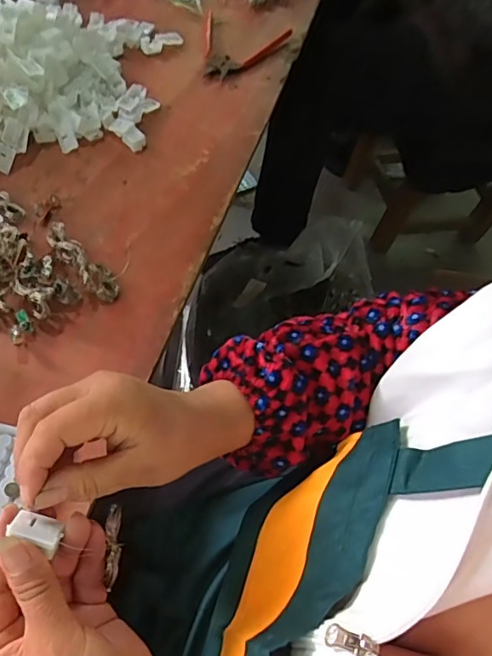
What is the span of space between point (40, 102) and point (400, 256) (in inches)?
38.92

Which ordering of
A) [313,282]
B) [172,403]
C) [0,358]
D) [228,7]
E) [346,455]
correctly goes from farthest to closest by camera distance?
[313,282] > [228,7] > [0,358] > [346,455] > [172,403]

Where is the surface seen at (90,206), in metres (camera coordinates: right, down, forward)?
(-0.171, -0.120, 0.545)

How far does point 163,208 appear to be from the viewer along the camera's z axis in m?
0.565

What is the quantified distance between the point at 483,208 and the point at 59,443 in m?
1.284

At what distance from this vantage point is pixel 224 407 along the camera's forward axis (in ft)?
1.033

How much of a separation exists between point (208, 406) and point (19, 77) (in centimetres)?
46.3

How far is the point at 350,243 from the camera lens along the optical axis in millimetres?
1036

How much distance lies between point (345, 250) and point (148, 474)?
2.716 ft

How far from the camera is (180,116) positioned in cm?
65.3

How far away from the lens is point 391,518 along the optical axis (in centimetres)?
26.8

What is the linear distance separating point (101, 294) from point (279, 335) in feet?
0.654

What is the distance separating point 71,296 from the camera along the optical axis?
464 mm

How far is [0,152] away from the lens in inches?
21.72

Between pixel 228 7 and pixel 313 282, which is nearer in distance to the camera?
pixel 228 7

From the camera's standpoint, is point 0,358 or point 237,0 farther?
point 237,0

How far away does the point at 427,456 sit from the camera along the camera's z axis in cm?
27.6

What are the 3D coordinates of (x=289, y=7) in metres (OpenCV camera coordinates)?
(0.046, -0.432, 0.822)

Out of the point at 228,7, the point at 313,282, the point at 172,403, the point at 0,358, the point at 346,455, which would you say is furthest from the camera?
the point at 313,282

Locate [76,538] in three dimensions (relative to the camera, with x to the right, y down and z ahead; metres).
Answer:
(-0.092, 0.115, 0.242)

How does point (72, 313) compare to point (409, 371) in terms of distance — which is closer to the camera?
point (409, 371)

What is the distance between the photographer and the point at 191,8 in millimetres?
778

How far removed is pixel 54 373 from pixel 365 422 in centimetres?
26.0
